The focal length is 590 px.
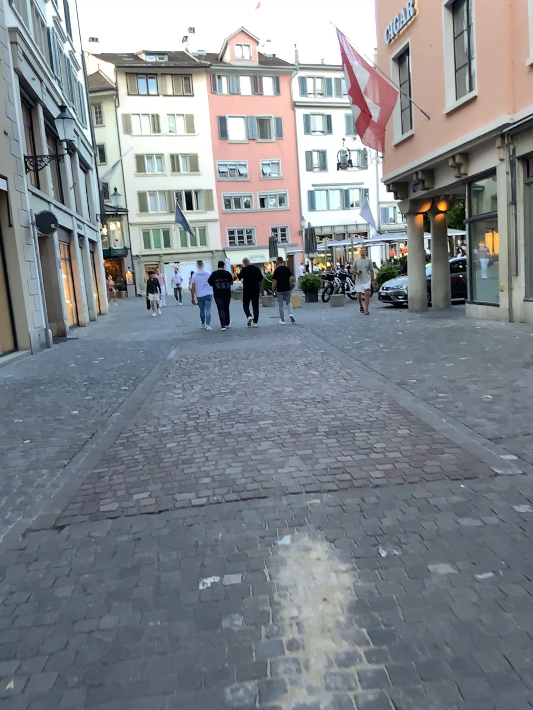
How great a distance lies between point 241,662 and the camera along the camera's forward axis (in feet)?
6.25

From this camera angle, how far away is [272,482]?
357 cm

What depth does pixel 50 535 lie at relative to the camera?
3.14 metres

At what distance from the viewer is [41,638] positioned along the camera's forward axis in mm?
2189

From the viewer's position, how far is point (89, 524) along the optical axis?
3217 millimetres

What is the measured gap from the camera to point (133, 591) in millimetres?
2453

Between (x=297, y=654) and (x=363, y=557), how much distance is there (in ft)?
2.29

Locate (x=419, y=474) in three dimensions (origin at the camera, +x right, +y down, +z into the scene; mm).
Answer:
(912, 753, 3506)

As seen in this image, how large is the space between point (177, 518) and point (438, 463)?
1.64 metres

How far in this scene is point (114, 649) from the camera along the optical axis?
2.07 meters

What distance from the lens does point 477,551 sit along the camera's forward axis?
2.50 m

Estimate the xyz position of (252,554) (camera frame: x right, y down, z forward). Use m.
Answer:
(-0.06, 0.93, 2.64)

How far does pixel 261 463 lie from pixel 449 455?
123 cm

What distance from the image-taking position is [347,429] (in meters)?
4.60

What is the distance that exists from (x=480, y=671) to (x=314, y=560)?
88cm

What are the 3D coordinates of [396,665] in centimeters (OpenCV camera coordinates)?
(41, 99, 183)
